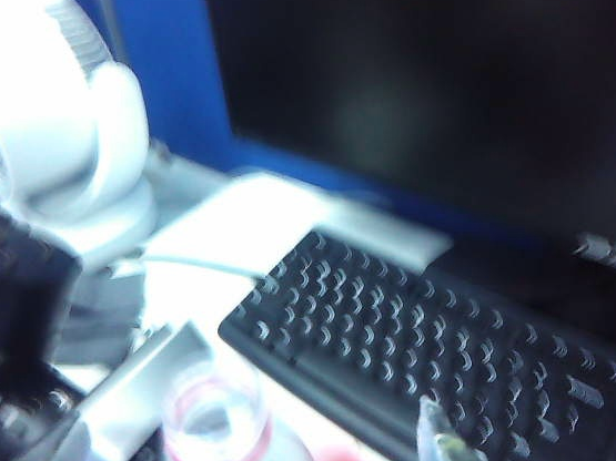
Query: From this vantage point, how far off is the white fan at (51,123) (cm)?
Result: approx. 48.3 cm
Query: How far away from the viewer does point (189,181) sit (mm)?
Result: approx. 765 mm
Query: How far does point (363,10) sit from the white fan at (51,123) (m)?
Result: approx. 0.333 m
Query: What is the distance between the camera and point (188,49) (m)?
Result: approx. 0.651 m
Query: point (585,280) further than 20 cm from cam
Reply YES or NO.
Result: YES
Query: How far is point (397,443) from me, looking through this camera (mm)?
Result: approx. 348 mm
